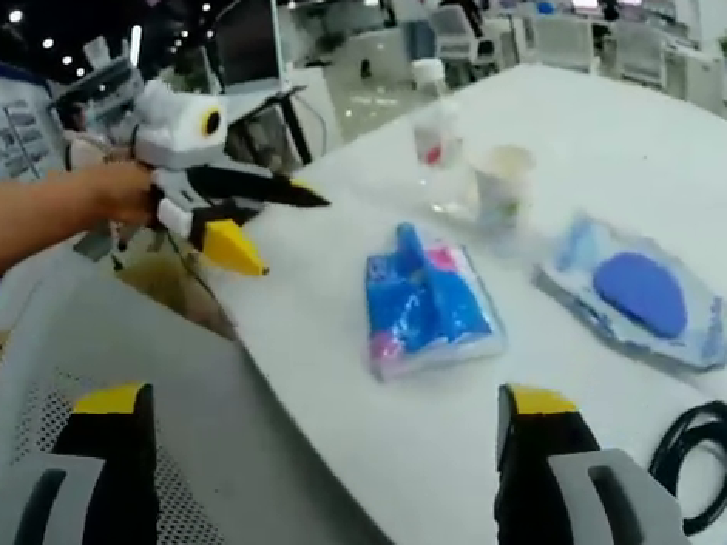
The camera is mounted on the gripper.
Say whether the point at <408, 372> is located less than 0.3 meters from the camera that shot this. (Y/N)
Y
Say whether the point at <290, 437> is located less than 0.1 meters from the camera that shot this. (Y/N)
N
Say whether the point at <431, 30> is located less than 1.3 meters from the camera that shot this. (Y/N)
N
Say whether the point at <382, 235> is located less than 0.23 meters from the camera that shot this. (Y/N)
N
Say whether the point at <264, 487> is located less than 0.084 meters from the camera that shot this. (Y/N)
N
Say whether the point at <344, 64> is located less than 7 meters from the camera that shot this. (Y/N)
Y
